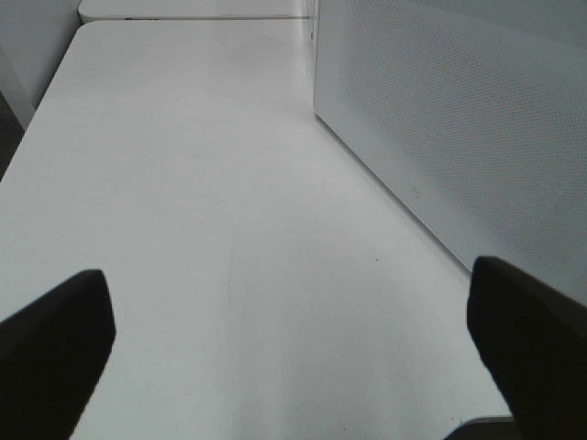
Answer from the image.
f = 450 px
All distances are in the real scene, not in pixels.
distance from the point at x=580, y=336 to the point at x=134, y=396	33.4 cm.
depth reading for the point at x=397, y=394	34.4 cm.
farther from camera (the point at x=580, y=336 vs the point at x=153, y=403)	The point at x=153, y=403.
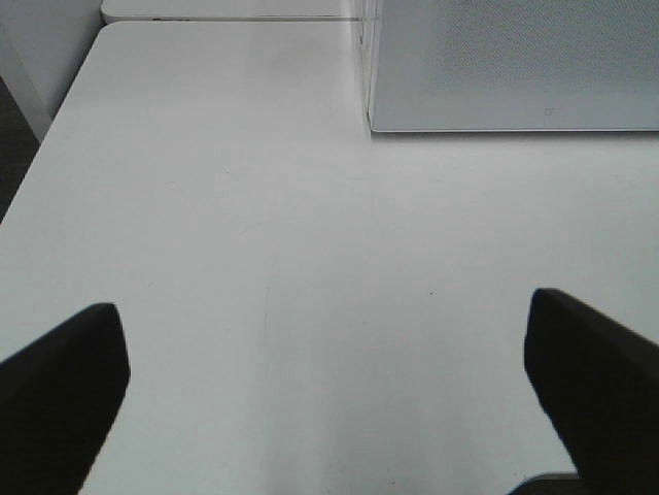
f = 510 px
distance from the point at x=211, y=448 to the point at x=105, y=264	18.9 cm.
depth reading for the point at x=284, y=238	46.0 cm.
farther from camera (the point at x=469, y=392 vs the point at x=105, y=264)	The point at x=105, y=264.
